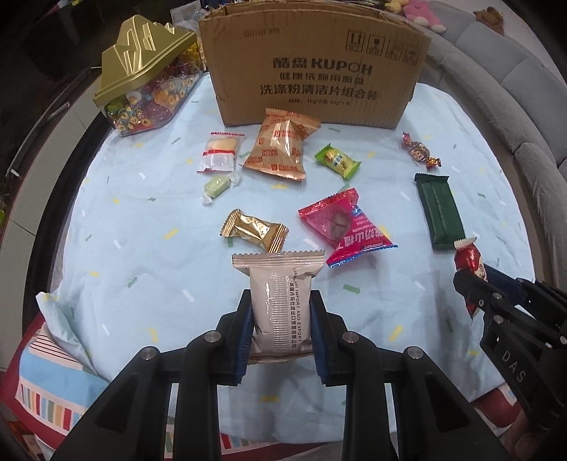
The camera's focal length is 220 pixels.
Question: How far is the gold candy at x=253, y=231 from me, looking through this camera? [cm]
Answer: 18.2

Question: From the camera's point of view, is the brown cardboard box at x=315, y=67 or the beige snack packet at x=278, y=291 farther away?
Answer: brown cardboard box

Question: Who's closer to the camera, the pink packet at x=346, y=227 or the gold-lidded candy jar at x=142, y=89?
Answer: pink packet

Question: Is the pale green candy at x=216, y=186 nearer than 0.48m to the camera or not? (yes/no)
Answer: yes

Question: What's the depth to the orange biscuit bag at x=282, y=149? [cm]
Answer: 19.3

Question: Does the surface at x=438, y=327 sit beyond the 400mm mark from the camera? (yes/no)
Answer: no

